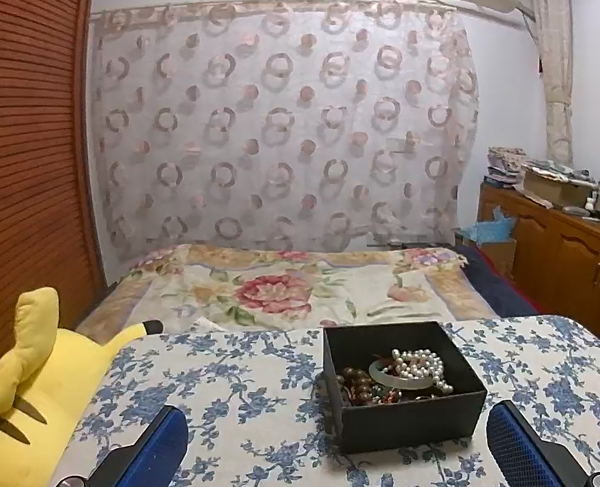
<question>How far away from the viewer does the point at (x=165, y=389) sit? No need to be exact.</question>
<answer>About 37 centimeters.</answer>
<question>Quick one: depth of the point at (x=272, y=17)? No need to be exact.</question>
<answer>About 188 centimeters.</answer>
<question>Please tell me the depth of the point at (x=124, y=148) as seen from the camera. No need to be exact.</question>
<answer>About 202 centimeters.</answer>
<question>Would you say the point at (x=438, y=147) sits under 100 centimeters away from the camera? (Y/N)</question>
<answer>N.</answer>
<question>The point at (x=334, y=7) is less than 260 centimeters from camera, true? (Y/N)</question>
<answer>Y.</answer>
<question>Can you tell how far the point at (x=495, y=4) is from the camera? No need to be exact.</question>
<answer>About 184 centimeters.</answer>
